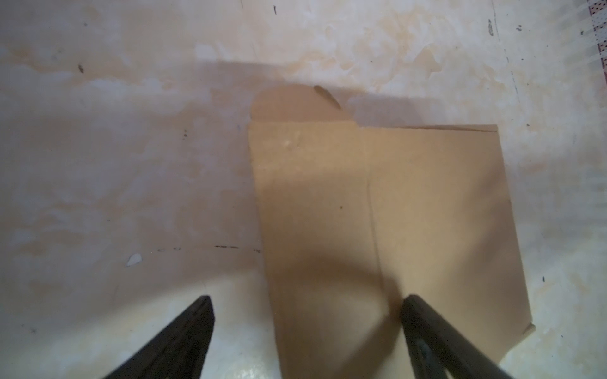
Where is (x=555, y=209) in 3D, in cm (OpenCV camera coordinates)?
(34.7, 2.9, 29.9)

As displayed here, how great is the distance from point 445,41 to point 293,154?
26.7cm

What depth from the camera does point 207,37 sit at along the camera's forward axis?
14.4 centimetres

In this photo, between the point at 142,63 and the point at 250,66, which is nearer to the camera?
the point at 142,63

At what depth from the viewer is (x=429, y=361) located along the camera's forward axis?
80 millimetres

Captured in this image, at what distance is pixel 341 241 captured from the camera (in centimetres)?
8.9

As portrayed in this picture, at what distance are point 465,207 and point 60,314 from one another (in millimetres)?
228

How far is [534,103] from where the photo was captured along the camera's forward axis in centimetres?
30.6

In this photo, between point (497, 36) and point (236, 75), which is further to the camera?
point (497, 36)

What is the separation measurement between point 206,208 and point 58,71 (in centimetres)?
10.1

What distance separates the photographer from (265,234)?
0.254 ft

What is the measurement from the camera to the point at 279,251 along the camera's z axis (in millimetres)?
79

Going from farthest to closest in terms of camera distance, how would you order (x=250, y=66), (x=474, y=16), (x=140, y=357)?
(x=474, y=16)
(x=250, y=66)
(x=140, y=357)

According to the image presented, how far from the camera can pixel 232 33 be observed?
151 millimetres

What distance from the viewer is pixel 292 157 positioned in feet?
0.276

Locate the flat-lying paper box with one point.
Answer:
[378,213]

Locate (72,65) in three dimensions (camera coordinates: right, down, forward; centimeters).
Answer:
(-12.8, -6.2, 11.6)

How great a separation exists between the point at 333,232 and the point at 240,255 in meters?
0.078
